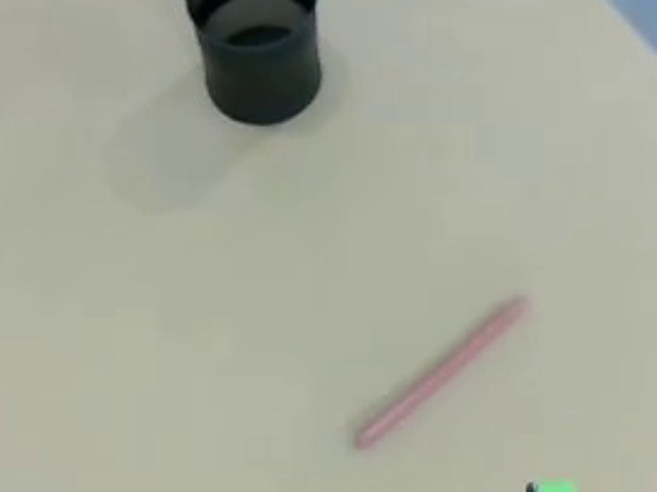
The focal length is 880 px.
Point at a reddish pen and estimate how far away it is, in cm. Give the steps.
Location: (510, 311)
Endpoints: (357, 447), (527, 299)
Size in pixels = √((527 − 357)² + (447 − 299)²) = 225 px
Actual size ≈ 14.3 cm
Depth = focal length × actual size / size in pixels = 880 × 14.3 / 225 = 55.9 cm
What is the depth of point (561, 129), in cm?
58.4
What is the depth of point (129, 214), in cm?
58.6
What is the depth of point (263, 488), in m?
0.52
